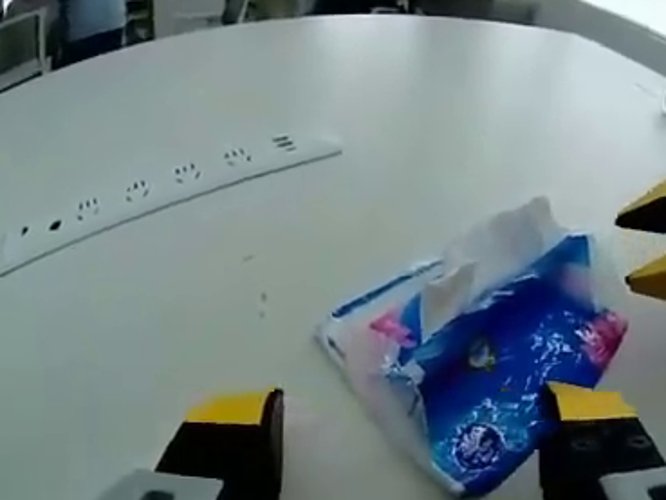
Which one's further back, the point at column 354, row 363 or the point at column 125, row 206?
point at column 125, row 206
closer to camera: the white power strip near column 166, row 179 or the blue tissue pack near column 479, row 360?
blue tissue pack
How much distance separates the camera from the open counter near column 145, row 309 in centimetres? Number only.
18.6
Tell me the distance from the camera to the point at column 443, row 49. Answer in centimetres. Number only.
58.8
